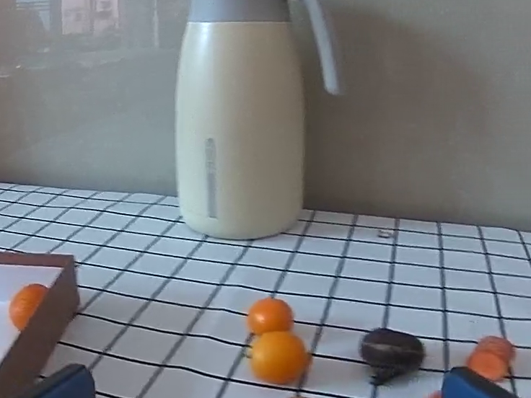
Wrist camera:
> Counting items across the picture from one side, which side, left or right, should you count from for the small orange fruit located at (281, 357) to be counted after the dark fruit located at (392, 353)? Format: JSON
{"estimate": "right"}
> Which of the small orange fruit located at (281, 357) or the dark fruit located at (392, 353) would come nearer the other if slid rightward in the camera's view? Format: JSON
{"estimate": "the small orange fruit"}
